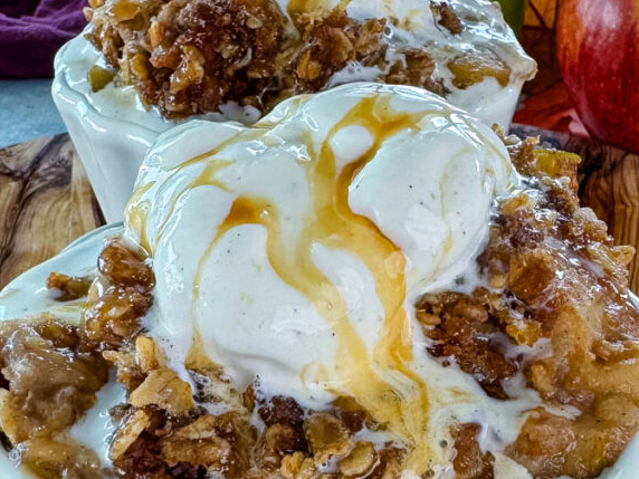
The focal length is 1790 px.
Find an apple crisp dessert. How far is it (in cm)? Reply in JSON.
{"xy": [332, 448], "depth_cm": 25.7}
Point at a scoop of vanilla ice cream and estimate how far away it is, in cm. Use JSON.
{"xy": [324, 251], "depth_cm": 25.9}
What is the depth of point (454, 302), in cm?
27.0
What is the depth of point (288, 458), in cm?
25.6
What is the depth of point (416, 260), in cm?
26.5
